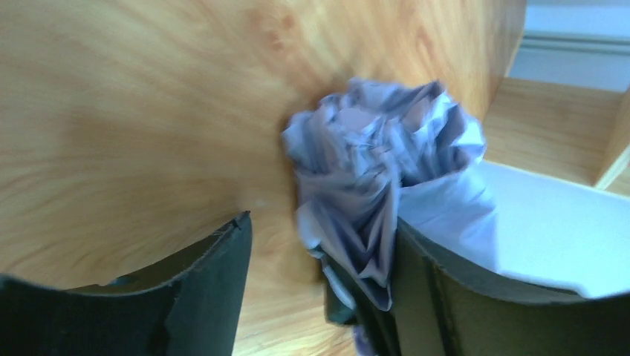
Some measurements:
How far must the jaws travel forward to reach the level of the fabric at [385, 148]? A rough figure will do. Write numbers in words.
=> one inch
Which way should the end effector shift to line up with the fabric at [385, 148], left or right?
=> right
